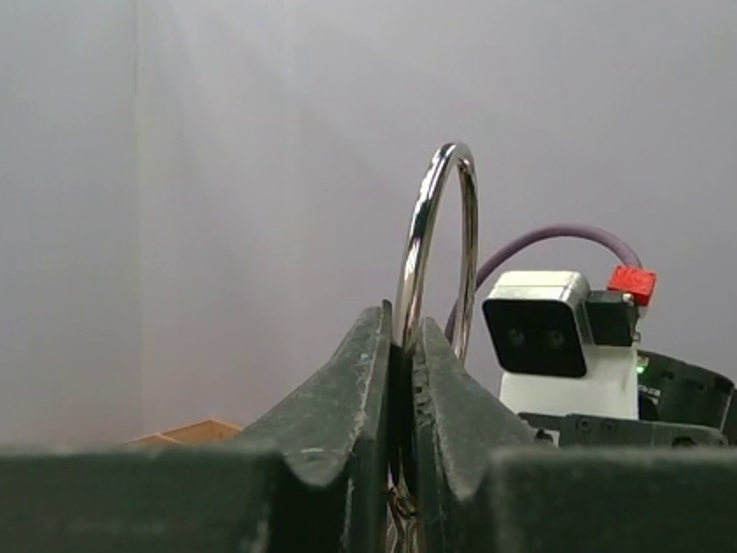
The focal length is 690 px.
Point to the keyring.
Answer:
(419,216)

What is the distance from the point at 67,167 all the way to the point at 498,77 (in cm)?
52.9

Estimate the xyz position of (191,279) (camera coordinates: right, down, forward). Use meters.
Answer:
(-0.235, 0.003, 0.935)

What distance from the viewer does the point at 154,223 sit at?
37.36 inches

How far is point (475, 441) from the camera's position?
80 millimetres

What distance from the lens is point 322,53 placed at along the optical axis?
824 millimetres

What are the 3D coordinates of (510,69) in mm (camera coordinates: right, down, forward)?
(156, -228, 738)

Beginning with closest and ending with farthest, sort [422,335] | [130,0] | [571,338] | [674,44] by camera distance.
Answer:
[422,335] → [571,338] → [674,44] → [130,0]

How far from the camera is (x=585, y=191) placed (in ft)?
2.368

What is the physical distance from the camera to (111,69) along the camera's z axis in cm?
90.7

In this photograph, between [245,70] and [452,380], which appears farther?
[245,70]

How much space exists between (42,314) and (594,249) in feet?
2.097

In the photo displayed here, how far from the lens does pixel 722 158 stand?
66.6cm

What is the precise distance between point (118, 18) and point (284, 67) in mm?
251

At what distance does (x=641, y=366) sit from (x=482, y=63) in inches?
19.87

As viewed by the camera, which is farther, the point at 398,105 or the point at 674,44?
the point at 398,105

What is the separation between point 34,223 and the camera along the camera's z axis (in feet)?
2.675

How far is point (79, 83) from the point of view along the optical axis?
862mm
